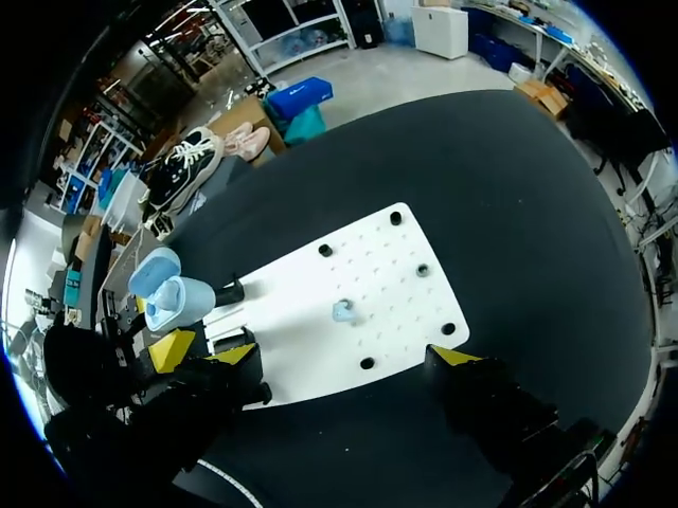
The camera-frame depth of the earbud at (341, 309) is 19cm.
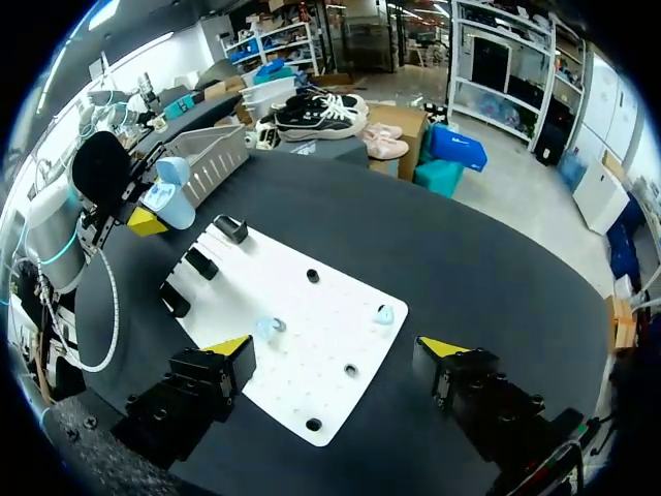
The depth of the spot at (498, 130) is 183cm.
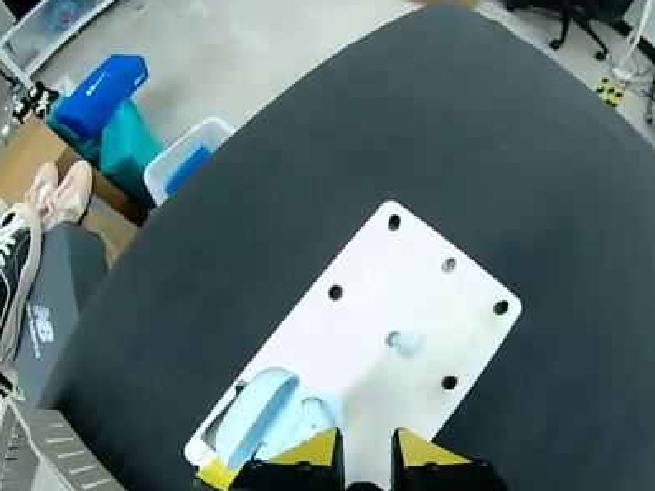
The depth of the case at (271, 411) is 12cm.
